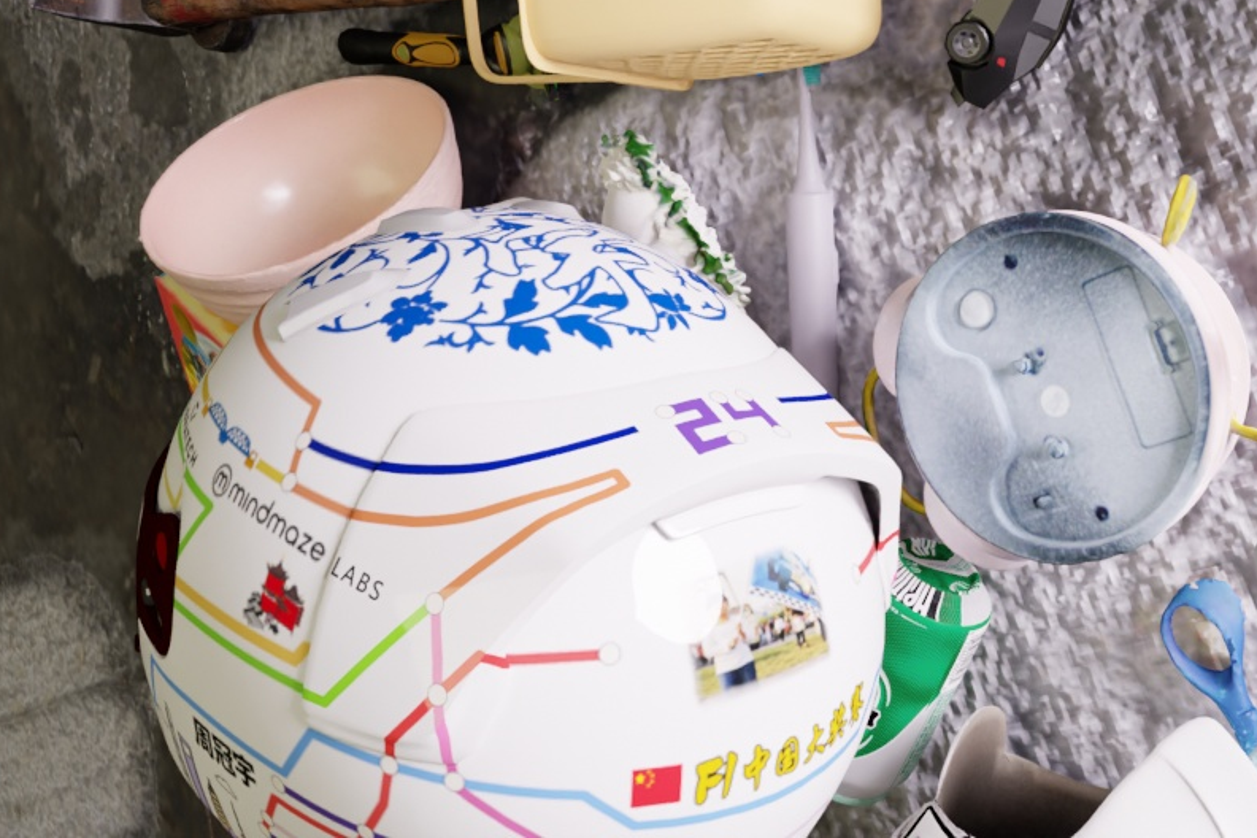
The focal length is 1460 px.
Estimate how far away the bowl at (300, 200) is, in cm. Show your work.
Opposite edges: (153, 263), (449, 107)
Real size: about 16.0 cm
Size in the image = sqrt((449 - 153)^2 + (263 - 107)^2) = 335 px
Distance from the camera = focal length * real size / size in the image = 1460 * 16.0 / 335 = 69.7 cm
